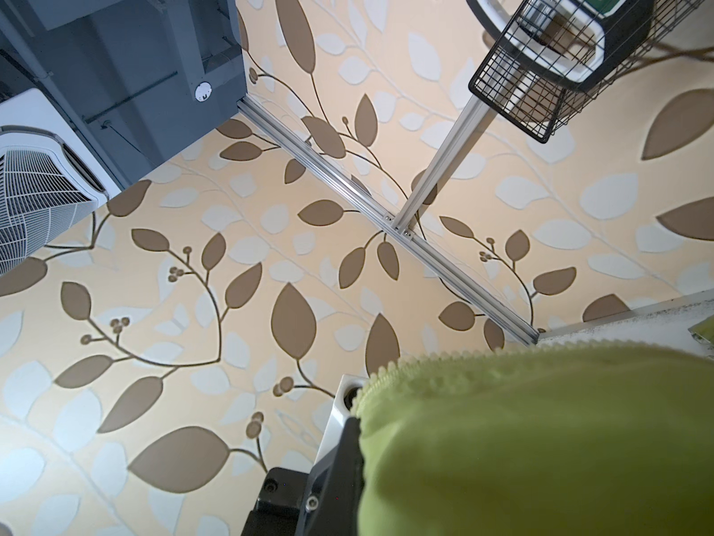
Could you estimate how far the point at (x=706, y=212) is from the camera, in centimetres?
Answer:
~36.9 cm
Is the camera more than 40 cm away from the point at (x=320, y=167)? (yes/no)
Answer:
yes
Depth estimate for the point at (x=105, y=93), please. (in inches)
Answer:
~93.1 in
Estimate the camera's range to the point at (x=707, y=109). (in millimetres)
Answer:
~309 mm
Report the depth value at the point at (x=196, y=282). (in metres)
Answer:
~0.637 m
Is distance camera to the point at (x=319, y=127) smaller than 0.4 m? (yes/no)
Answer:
no
